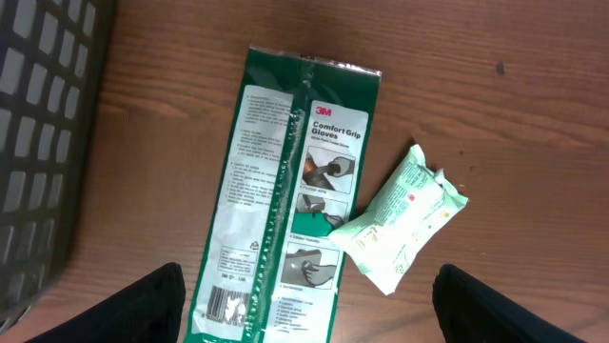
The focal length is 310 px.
How far does pixel (x=369, y=38) sit from pixel (x=255, y=290)? (Unit: m) No need to be exact. Format: JSON
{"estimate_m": 0.28}
Range to pixel (x=389, y=37)? (Unit: m) No need to be exact. Format: JSON
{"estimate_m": 0.33}
What's the distance from my viewpoint to pixel (x=369, y=38)? (Unit: m) No need to be exact. Format: JSON
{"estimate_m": 0.33}
Is pixel (x=255, y=290) set back farther from the camera than pixel (x=76, y=330)? Format: JSON
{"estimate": true}
Find out if pixel (x=120, y=270) is farther than 0.7 m from the camera
Format: JSON
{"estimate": false}
